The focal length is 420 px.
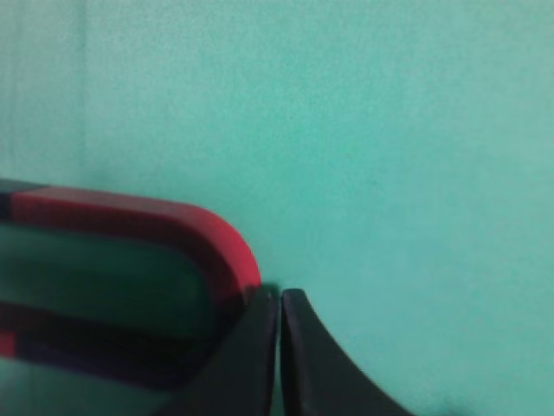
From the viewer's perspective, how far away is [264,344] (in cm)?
8.5

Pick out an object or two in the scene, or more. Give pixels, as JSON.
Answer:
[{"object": "magnet", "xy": [174, 234]}]

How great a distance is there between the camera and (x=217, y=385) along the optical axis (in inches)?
2.75

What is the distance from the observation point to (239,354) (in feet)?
0.26

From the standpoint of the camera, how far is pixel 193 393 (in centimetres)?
6.8

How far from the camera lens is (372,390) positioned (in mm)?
70

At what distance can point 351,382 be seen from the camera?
0.237 feet
